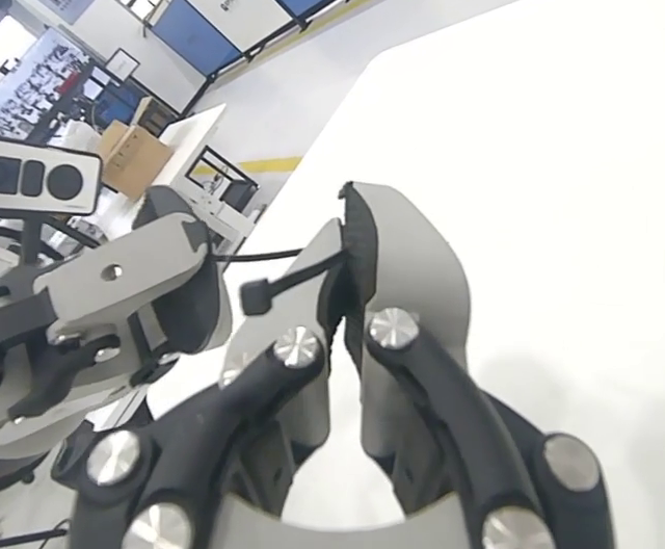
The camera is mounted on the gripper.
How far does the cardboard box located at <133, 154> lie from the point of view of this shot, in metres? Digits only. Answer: 1.613
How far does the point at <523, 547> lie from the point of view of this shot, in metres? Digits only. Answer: 0.063
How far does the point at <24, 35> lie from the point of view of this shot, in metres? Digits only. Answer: 4.691
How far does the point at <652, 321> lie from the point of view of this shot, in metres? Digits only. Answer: 0.225
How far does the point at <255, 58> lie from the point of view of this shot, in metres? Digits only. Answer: 4.219
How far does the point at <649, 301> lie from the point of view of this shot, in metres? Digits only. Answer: 0.230
